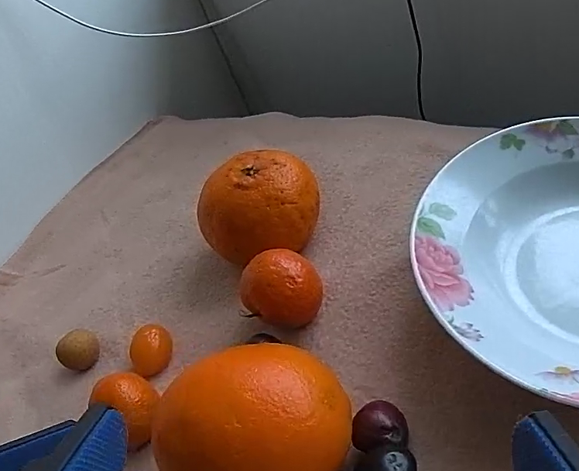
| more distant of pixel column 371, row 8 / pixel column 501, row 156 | Pixel column 371, row 8. |
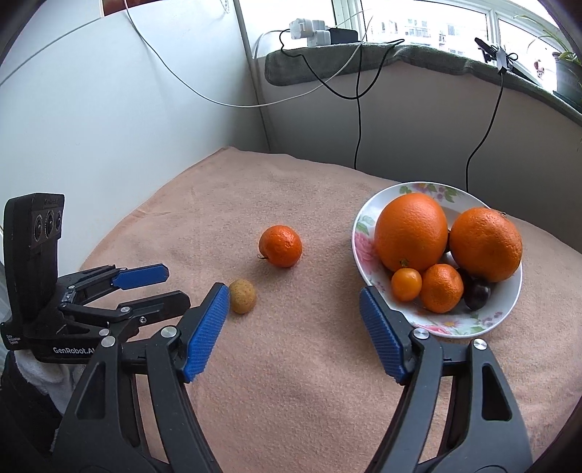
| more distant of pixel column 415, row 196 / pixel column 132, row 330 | Pixel column 415, row 196. |
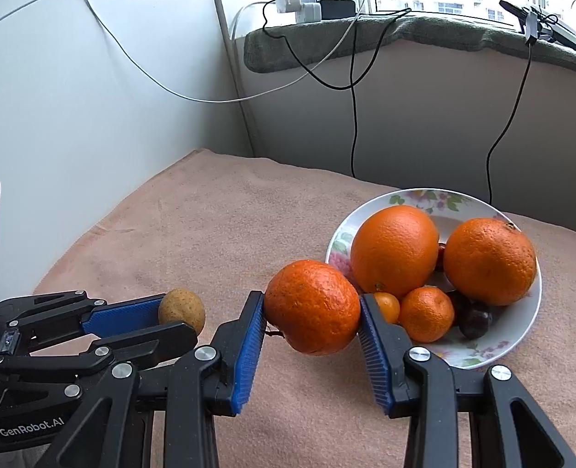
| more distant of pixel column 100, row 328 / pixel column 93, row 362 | Pixel column 100, row 328. |
